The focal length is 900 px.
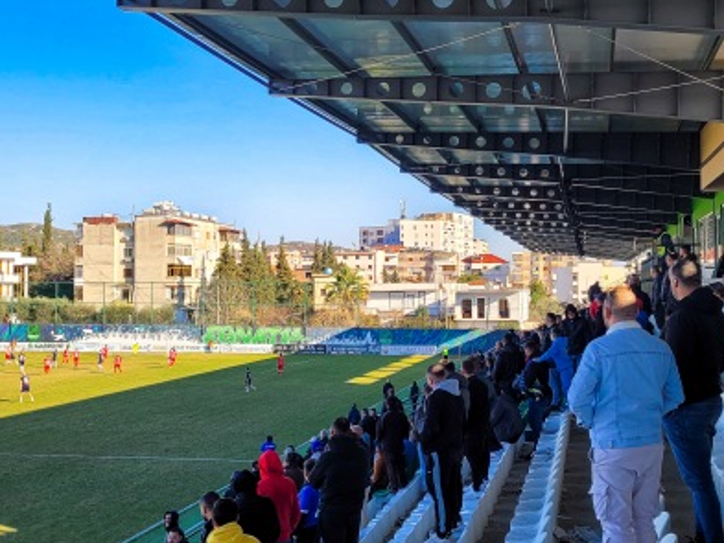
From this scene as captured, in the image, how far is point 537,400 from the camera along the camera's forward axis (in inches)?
470

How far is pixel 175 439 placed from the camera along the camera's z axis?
79.2ft

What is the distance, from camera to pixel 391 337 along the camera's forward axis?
188ft

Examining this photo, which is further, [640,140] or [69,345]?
[69,345]

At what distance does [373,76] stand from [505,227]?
35.6 meters

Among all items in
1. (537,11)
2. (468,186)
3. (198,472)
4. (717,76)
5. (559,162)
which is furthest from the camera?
(468,186)

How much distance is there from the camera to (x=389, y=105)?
63.8 feet

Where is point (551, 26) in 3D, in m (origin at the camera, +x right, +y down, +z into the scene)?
(2.67, -3.45, 12.48)

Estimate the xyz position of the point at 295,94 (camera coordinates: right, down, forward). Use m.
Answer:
(-1.19, -3.21, 16.45)

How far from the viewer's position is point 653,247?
151ft

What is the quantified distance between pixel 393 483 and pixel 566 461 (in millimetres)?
3148

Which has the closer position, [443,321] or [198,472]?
[198,472]

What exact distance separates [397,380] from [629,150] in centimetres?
1993

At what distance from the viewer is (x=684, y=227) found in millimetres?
34268

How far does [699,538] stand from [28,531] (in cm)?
1282

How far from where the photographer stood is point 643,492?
4.05m

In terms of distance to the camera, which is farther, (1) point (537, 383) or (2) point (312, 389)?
(2) point (312, 389)

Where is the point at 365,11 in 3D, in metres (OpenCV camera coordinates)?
(0.05, -3.18, 11.03)

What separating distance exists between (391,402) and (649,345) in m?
7.17

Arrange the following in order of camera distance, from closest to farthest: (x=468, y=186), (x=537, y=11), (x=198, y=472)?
(x=537, y=11) → (x=198, y=472) → (x=468, y=186)

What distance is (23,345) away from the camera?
202 ft

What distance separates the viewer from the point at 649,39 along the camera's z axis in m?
13.0

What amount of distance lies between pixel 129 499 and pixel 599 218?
2610 cm
